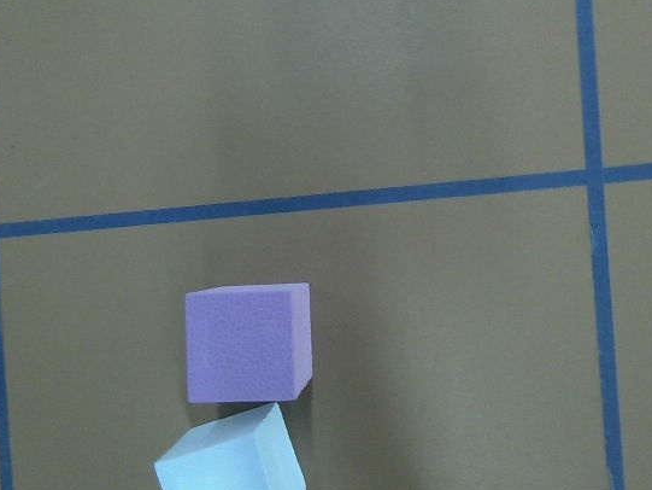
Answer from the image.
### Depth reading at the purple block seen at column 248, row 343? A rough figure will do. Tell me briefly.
305mm, roughly.

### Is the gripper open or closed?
Can't tell; it's not in view.

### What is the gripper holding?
No gripper is in view, and nothing can be seen being held.

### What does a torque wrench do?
It tightens a bolt or nut to a set amount of torque.

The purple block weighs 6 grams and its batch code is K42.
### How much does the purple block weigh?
6 grams

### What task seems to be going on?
It looks like a block-handling task, such as picking or arranging blocks, though no action is visible.

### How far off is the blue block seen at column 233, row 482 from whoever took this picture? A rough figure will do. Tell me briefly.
Estimated at 308mm.

